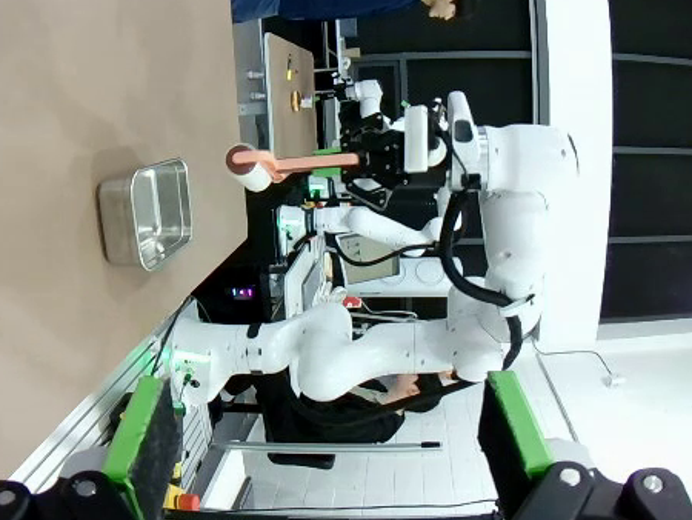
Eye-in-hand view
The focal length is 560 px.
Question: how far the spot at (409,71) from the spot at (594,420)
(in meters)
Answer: That's roughly 2.918 meters.

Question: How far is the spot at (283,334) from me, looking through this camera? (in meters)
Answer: Close to 1.173 meters.

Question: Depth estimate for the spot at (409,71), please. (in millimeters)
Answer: The camera is 4183 millimeters from the spot at (409,71).

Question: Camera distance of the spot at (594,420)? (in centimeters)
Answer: I'd estimate 343.3 centimeters.

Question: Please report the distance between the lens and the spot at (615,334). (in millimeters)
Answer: Around 4394 millimeters.

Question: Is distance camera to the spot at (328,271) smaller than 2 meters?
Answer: no

